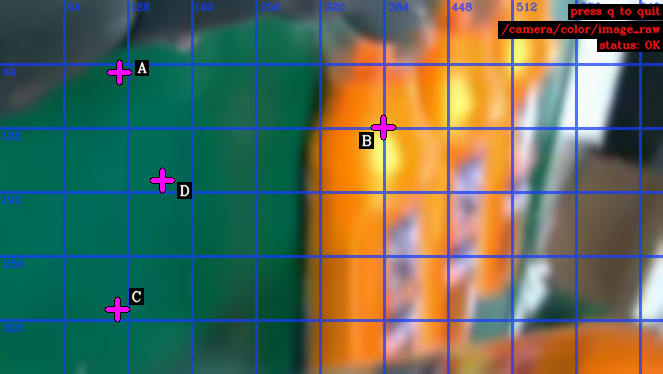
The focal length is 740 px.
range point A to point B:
16 cm
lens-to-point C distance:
33 cm
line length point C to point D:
6 cm
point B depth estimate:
41 cm
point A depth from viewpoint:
30 cm
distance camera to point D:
34 cm
